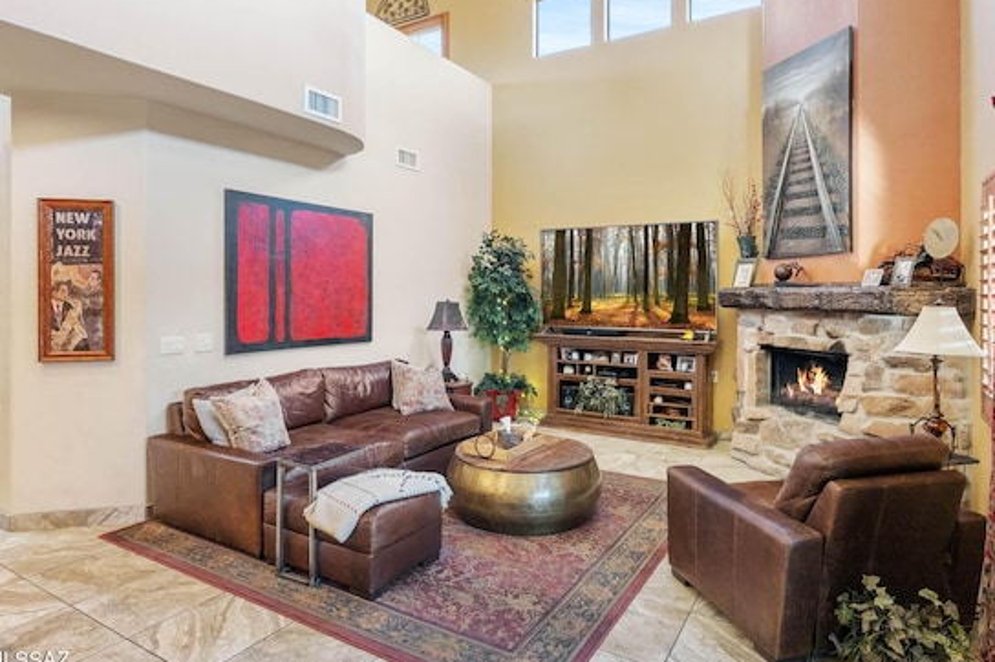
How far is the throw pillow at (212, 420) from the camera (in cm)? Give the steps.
Opposite edges: (209, 394), (220, 446)
True span: about 34.0 cm
Span in the image = sqrt((220 - 209)^2 + (446 - 394)^2) = 53 px
Focal length: about 580 px
Depth = focal length * true span / span in the image = 580 * 34.0 / 53 = 372.1 cm
